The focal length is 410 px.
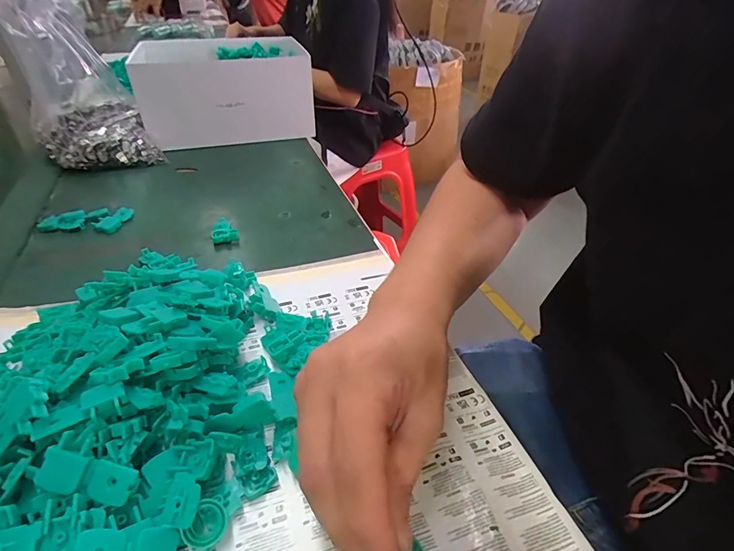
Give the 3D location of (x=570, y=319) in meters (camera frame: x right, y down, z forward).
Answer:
(0.189, 0.041, 0.384)

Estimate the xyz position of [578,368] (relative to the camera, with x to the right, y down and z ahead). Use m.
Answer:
(0.192, 0.084, 0.374)

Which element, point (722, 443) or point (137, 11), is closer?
point (722, 443)

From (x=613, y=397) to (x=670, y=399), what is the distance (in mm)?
40

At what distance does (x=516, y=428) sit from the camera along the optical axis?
0.357 metres

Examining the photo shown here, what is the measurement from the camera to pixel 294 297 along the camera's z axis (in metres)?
0.363

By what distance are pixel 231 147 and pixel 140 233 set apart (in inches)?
10.19

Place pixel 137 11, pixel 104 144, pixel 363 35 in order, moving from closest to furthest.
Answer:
pixel 104 144 → pixel 363 35 → pixel 137 11

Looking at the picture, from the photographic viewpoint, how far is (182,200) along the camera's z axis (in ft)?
1.682

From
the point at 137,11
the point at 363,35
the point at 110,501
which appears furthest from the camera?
the point at 137,11

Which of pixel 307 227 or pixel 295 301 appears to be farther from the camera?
pixel 307 227

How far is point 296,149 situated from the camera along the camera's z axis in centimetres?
63.4

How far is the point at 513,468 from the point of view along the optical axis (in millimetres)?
247

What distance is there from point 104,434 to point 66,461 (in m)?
0.019

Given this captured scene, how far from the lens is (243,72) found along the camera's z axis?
57.9cm

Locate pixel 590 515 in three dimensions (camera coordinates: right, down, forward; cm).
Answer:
(16.5, 17.7, 30.5)

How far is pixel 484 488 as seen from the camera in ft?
0.770

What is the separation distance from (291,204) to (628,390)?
0.391 meters

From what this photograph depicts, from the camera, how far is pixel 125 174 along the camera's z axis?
569 millimetres

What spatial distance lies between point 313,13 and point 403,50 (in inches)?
36.63

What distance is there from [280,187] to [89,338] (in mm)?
324

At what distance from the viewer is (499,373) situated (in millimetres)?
395
